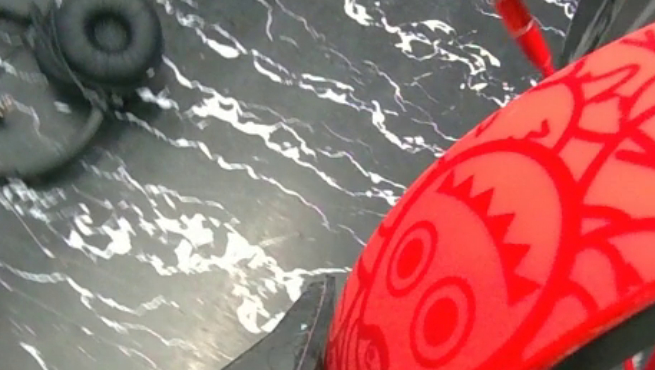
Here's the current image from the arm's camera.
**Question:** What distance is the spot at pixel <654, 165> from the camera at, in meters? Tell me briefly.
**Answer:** The spot at pixel <654, 165> sits 0.055 m from the camera.

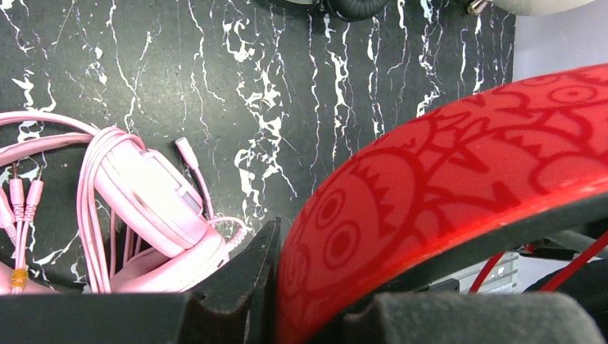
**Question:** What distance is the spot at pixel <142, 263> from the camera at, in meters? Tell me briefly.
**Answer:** The spot at pixel <142, 263> sits 0.293 m from the camera.

